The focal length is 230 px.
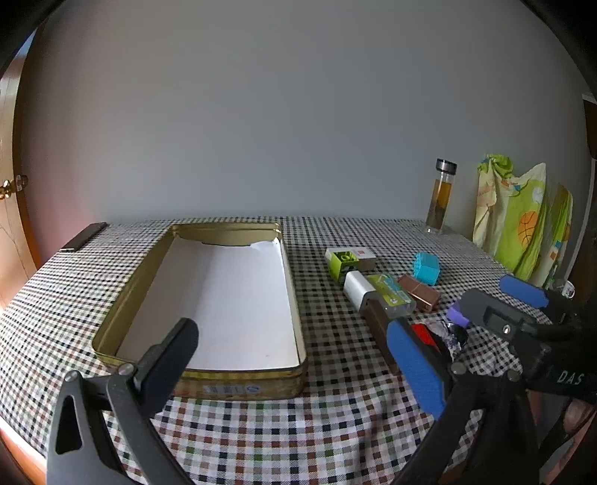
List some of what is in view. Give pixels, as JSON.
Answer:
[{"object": "dark phone", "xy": [84, 237]}]

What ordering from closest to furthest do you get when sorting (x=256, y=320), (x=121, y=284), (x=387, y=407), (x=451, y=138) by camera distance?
(x=387, y=407) < (x=256, y=320) < (x=121, y=284) < (x=451, y=138)

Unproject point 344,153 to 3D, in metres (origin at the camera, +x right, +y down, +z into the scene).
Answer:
(0.134, -0.256, 0.529)

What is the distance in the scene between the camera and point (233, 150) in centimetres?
49.3

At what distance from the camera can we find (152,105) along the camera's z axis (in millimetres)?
395

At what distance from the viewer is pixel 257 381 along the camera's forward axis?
0.15 m

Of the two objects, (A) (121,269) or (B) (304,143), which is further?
(B) (304,143)

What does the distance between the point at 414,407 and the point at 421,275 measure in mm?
240

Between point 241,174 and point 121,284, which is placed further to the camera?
point 241,174

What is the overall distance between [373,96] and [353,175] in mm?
230

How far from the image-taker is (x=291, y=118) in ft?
1.55

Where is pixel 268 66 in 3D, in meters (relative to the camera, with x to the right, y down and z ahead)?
(-0.054, -0.441, 0.399)

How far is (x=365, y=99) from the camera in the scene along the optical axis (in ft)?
1.51

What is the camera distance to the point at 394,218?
636mm

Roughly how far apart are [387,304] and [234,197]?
0.44 m

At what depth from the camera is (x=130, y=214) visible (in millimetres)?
518

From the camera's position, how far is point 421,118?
0.49 meters

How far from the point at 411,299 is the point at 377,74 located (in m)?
0.56
